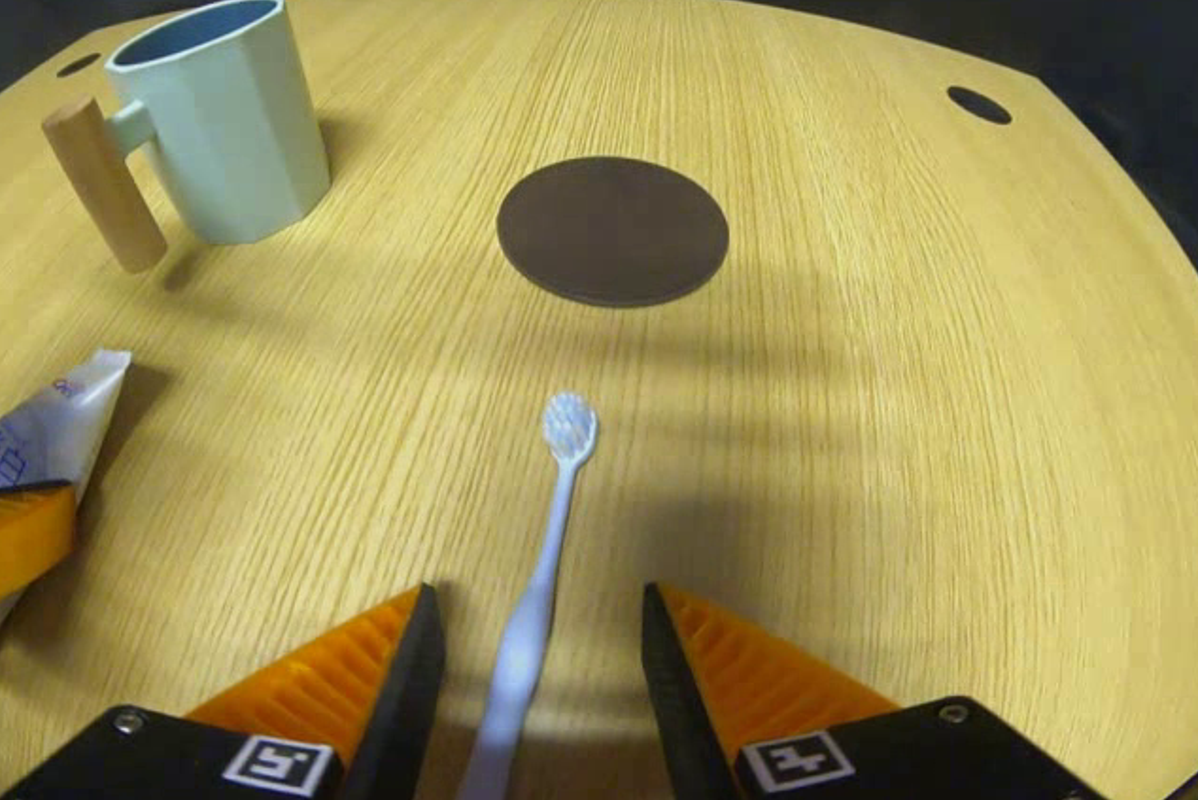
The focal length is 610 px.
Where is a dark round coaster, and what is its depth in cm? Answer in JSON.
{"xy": [615, 231], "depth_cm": 23.5}
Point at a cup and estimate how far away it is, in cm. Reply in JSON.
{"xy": [222, 121], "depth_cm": 18.9}
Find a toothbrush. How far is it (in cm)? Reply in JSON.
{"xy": [528, 642], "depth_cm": 13.2}
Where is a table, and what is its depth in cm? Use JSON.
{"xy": [924, 434], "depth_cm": 16.9}
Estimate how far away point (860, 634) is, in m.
0.130
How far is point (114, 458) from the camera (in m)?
0.172
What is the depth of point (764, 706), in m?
0.083
